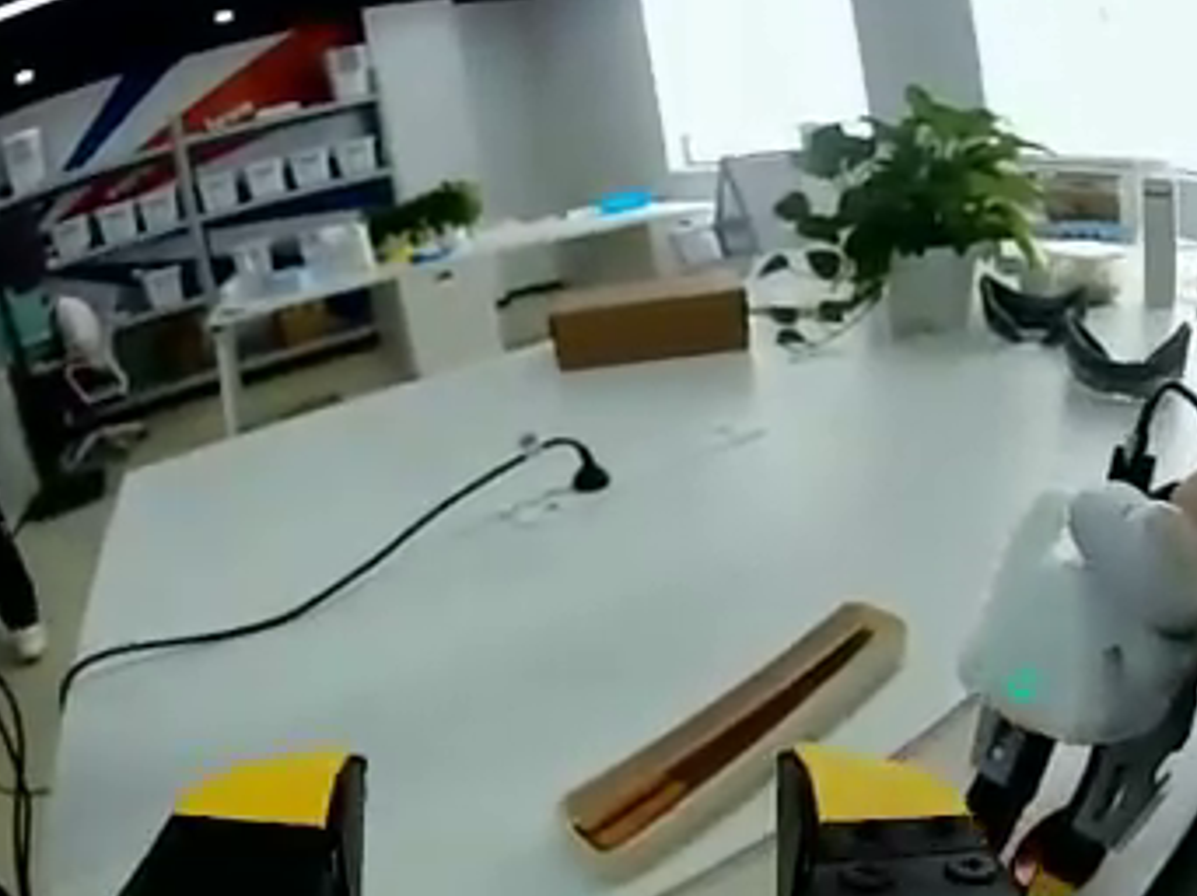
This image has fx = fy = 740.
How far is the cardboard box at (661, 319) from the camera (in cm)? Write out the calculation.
Physical span ≈ 29.8 cm
Edges: (551, 337), (744, 307)
Span in the image = √((744 - 551)² + (337 - 307)²) = 195 px
Distance from the camera = focal length · physical span / span in the image = 740 · 29.8 / 195 = 113.1 cm
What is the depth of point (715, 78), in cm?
424.6
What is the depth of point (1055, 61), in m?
2.30
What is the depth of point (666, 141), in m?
4.80
